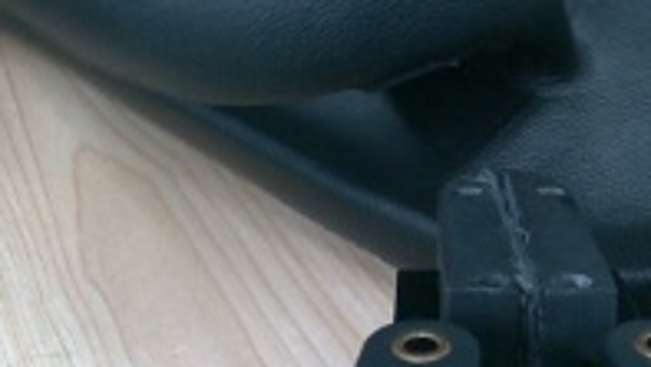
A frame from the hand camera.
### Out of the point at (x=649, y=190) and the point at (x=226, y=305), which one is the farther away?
point at (x=226, y=305)

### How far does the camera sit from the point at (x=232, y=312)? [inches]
5.7

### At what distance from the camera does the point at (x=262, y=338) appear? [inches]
5.5

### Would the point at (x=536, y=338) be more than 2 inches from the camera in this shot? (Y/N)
Y

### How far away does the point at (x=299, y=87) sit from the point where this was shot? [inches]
3.8

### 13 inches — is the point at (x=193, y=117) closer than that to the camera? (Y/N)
Y

